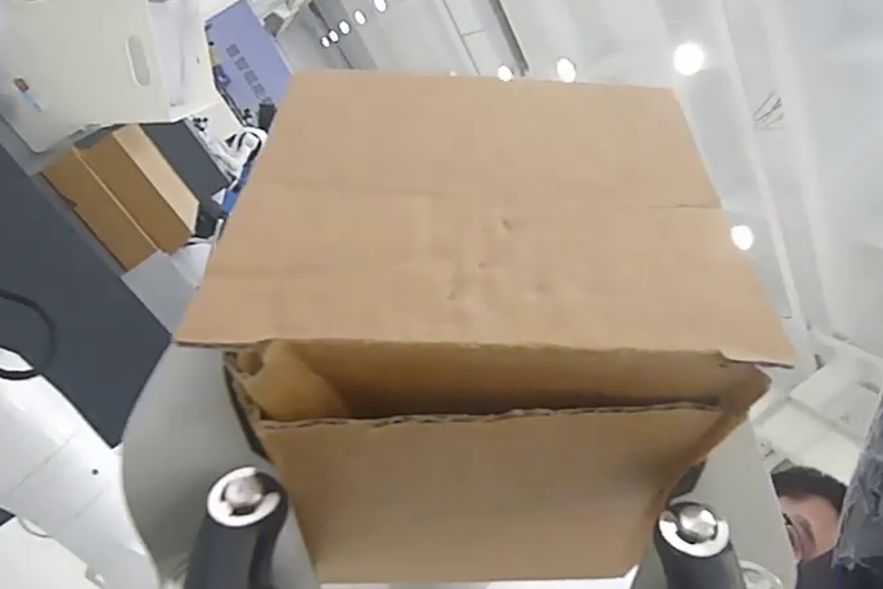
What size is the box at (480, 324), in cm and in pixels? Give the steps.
Physical size ≈ 8.3 cm
Endpoints: (180, 328), (779, 322)
Size in pixels = √((779 − 180)² + (328 − 322)²) = 599 px
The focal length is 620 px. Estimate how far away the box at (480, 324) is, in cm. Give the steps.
Depth = focal length × physical size / size in pixels = 620 × 8.3 / 599 = 8.6 cm
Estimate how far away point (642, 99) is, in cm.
12.3
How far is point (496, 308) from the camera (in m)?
0.09
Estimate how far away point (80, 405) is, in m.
1.09
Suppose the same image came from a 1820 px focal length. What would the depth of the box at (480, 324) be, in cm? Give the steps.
Depth = focal length × physical size / size in pixels = 1820 × 8.3 / 599 = 25.2 cm
